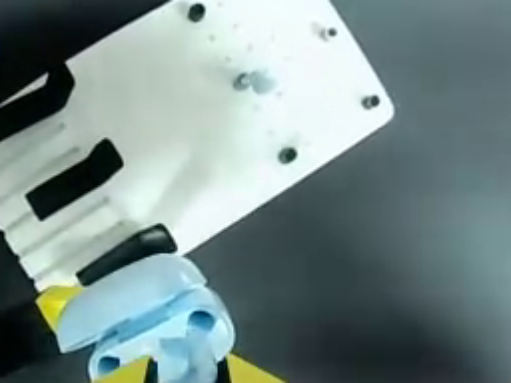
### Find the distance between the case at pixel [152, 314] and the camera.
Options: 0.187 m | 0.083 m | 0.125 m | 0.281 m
0.125 m

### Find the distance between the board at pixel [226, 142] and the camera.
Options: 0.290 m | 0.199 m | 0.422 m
0.290 m

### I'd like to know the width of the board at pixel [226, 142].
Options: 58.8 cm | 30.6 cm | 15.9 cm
15.9 cm

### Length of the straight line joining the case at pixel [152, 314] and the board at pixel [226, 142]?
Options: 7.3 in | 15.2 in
7.3 in

